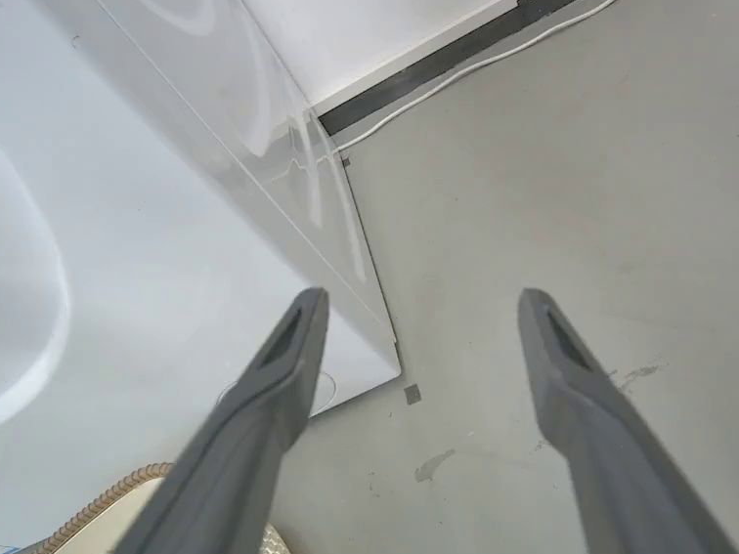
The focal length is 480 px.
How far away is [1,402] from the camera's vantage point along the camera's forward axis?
41.8 centimetres

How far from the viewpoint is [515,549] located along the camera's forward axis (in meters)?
0.400

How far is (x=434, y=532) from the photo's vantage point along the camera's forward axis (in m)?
0.437

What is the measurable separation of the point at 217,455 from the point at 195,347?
35.0cm

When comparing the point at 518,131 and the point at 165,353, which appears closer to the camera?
the point at 165,353

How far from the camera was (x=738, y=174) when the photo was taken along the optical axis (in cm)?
49.2

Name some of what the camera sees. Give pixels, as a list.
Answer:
- white cable (493, 60)

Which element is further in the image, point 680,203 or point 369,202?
point 369,202

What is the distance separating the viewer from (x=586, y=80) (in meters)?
0.676

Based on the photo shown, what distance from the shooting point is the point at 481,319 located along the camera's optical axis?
0.542 m

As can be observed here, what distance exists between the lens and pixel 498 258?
0.578 meters

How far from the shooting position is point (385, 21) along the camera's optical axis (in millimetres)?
770

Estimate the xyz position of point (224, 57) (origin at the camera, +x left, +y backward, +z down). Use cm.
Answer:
(13.6, -45.6, -20.6)

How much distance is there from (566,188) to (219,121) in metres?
0.428

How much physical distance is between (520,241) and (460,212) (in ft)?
0.343

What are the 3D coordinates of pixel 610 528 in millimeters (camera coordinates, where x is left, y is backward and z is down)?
(-33, -62, 34)

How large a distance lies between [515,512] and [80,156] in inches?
16.64

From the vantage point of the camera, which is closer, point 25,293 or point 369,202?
point 25,293
